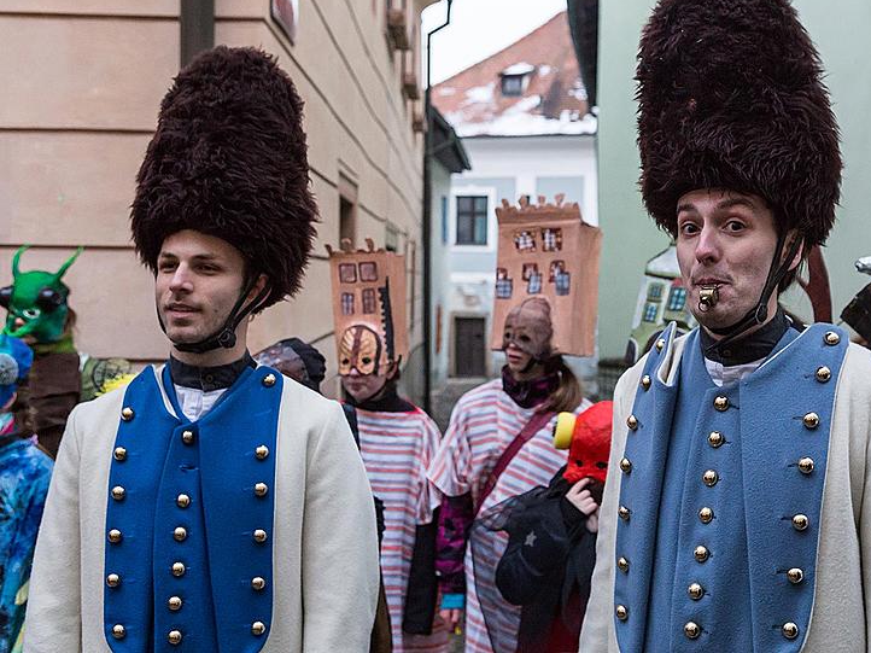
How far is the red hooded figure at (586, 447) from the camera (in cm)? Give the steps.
Opposite edges: (602, 400), (603, 483)
Actual size ≈ 23.6 cm
Size in pixels = √((603 - 602)² + (483 - 400)²) = 83 px
Focal length ≈ 1040 px
Depth = focal length × actual size / size in pixels = 1040 × 23.6 / 83 = 295.7 cm
